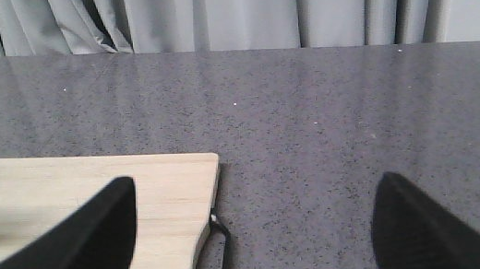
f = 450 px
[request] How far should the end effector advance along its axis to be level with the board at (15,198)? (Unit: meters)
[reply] 0.279 meters
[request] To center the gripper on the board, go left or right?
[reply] left
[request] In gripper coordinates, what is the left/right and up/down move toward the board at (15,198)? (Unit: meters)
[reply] 0.235 meters left / 0.189 meters down
